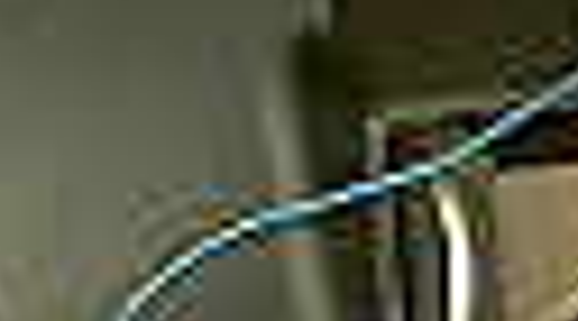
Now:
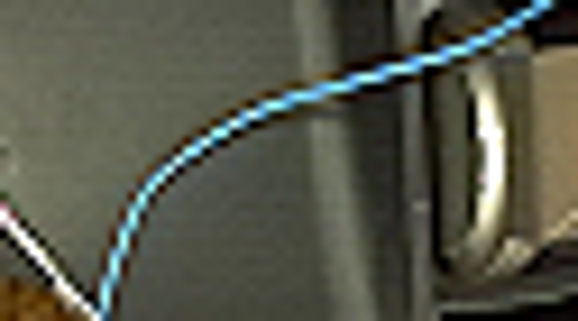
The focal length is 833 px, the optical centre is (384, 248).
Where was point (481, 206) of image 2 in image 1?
[453, 315]
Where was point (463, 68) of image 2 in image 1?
[428, 187]
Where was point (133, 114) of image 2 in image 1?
[112, 236]
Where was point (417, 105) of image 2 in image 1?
[388, 223]
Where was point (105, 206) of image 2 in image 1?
out of view
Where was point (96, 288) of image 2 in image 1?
out of view
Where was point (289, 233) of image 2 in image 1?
out of view
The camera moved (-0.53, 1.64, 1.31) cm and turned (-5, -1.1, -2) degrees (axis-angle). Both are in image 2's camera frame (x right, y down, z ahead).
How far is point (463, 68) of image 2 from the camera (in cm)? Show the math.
Match in image 1: (428, 187)
Lens distortion: small
With the camera's turn undone = (428, 187) rotated by (5, 1.1, 2) degrees = (448, 115)
Disparity in y = 115 − 68 = 47 px
Pixels from centre = 115 − 248 = -133 px
Depth = (focal length × move down − pixels from centre × move ahead) / disparity = (833 × 1.64 − (-133) × 1.31) / 47 = (1366.12 − (-174.23)) / 47 = 1540.35 / 47 = 32.8 cm
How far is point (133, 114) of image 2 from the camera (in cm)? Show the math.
Match in image 1: (112, 236)
Lens distortion: small
With the camera's turn undone = (112, 236) rotated by (5, 1.1, 2) degrees = (130, 154)
Disparity in y = 154 − 114 = 40 px
Pixels from centre = 154 − 248 = -94 px
Depth = (focal length × move down − pixels from centre × move ahead) / disparity = (833 × 1.64 − (-94) × 1.31) / 40 = (1366.12 − (-123.14)) / 40 = 1489.26 / 40 = 37.2 cm
